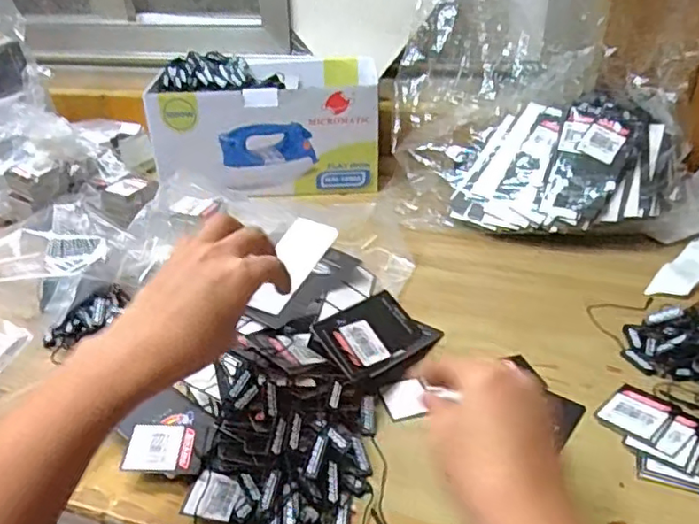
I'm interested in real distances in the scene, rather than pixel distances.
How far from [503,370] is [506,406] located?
0.059ft

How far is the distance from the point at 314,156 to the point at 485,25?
254 mm

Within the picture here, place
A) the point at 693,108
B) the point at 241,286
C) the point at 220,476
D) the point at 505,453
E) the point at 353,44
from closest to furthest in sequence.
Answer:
the point at 505,453
the point at 241,286
the point at 220,476
the point at 693,108
the point at 353,44

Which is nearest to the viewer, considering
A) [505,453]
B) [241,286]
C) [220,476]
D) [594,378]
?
[505,453]

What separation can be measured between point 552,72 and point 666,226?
21.1 centimetres

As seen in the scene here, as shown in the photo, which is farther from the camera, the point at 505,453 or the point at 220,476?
the point at 220,476

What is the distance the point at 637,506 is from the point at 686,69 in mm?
485

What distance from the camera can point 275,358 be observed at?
0.401m

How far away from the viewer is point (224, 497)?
1.194 feet

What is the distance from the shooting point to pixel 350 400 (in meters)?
0.410

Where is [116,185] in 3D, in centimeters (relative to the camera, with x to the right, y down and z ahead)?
(-25.9, -8.5, 65.8)

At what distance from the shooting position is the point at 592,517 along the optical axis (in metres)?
0.363

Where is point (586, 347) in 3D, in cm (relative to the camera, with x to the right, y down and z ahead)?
(18.9, 6.8, 49.9)

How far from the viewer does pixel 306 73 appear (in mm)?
798

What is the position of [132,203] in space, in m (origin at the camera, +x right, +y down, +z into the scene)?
(-0.234, -0.064, 0.641)

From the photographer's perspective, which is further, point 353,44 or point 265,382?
point 353,44

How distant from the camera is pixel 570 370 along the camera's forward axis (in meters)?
0.475

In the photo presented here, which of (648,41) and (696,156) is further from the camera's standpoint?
(696,156)

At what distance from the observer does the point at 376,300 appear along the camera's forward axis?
497 mm

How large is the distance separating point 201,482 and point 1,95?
0.567 meters

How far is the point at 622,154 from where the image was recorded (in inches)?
24.00

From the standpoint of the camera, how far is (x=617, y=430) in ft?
1.375

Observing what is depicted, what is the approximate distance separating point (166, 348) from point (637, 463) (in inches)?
11.91
